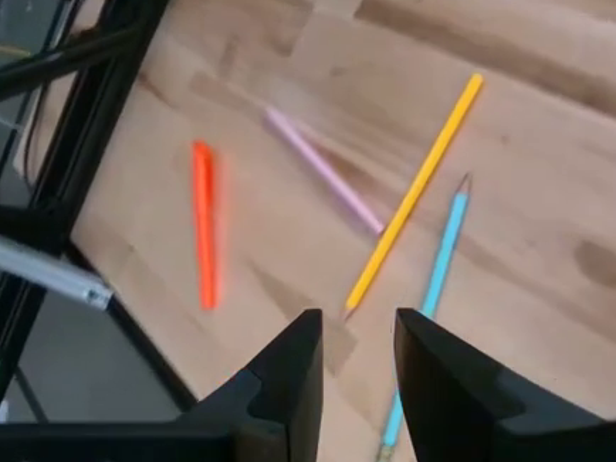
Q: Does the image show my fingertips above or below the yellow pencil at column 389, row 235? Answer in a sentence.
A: The fingertips appear below the yellow pencil at column 389, row 235 in the image.
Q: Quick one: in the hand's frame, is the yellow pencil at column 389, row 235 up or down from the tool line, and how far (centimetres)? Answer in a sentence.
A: The TCP, moving up or down in the tool frame to center on the yellow pencil at column 389, row 235, needs to go 3.9 centimetres down.
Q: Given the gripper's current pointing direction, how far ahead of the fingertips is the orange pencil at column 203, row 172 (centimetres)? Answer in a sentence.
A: The approach depth from the fingertips to the orange pencil at column 203, row 172 is about 28.3 centimetres.
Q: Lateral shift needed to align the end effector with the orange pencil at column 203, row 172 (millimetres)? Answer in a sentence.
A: The horizontal offset in the image from the tool tip to the orange pencil at column 203, row 172 is 108 millimetres left.
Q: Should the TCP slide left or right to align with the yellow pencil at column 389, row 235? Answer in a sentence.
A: To bring the tool in line with the yellow pencil at column 389, row 235, nudge it right.
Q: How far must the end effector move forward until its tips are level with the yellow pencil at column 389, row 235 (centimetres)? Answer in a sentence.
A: For the fingertips to be even with the yellow pencil at column 389, row 235, the arm must advance 18.0 centimetres.
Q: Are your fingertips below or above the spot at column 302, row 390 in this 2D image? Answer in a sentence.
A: In the 2D image, the fingertips are above the spot at column 302, row 390.
